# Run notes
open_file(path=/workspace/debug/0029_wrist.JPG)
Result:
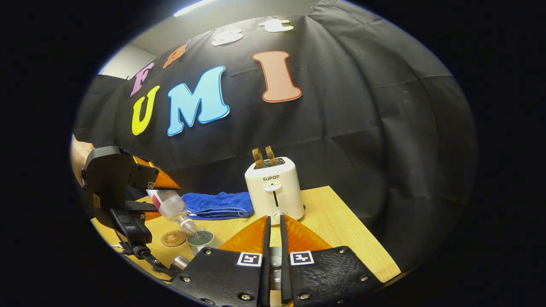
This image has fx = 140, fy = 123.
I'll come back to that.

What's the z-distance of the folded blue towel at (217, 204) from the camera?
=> 42.5 cm
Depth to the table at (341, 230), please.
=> 22.8 cm
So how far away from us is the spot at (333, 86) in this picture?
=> 44.6 cm
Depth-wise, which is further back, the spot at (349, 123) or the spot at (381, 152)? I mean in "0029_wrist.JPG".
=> The spot at (349, 123)
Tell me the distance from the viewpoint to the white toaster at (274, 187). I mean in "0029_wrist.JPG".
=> 27.7 cm
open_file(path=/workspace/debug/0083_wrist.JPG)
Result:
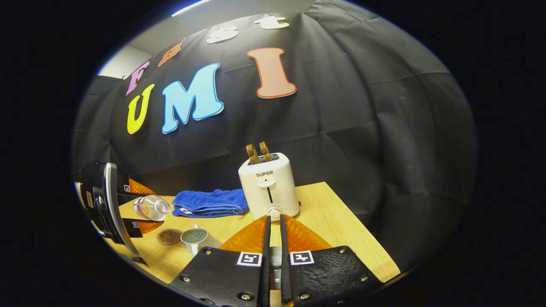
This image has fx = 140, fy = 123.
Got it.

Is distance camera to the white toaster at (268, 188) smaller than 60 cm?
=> Yes
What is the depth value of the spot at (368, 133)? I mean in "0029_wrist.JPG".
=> 38.9 cm
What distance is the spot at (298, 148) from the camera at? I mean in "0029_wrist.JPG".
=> 51.2 cm
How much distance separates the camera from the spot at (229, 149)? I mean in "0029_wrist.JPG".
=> 51.0 cm
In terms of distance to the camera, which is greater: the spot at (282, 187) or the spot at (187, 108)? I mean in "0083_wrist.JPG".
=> The spot at (187, 108)
